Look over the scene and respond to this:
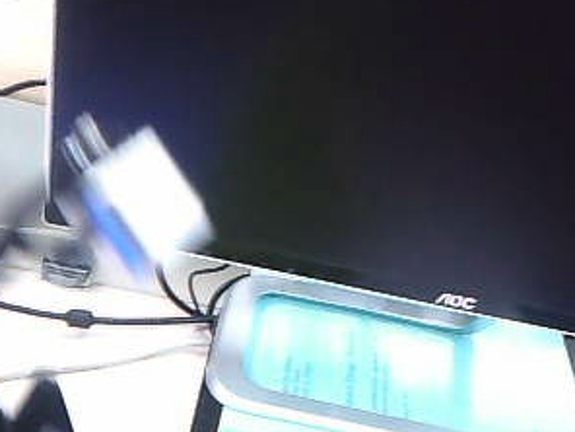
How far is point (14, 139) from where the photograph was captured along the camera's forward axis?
28.38 inches

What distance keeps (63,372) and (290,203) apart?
280 mm

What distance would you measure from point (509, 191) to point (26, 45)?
514 millimetres

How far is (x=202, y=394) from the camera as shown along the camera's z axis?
2.078 ft

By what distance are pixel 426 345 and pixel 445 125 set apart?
0.221m

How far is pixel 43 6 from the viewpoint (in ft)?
3.037

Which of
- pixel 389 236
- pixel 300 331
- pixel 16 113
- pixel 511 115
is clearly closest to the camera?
pixel 511 115

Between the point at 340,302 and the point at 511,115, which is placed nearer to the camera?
the point at 511,115

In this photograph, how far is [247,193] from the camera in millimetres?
531

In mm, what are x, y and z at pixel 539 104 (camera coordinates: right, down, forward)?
(135, -59, 487)

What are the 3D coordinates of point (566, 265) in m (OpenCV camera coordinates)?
(0.170, 0.031, 0.542)

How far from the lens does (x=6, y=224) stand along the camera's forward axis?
769mm

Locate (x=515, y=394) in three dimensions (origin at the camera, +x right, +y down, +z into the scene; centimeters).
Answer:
(16.6, 12.9, 63.4)

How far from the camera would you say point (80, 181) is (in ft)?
0.626

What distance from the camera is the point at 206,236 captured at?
0.551 meters

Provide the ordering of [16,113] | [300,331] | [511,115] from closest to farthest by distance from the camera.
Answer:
[511,115]
[300,331]
[16,113]

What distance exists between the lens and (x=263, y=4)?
1.540ft

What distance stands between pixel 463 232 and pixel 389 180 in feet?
0.190

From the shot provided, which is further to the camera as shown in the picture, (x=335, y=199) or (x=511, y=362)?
(x=511, y=362)

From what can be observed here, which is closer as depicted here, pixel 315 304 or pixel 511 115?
pixel 511 115

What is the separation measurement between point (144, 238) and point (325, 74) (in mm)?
309

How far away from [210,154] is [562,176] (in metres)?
0.201

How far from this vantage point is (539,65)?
476 mm
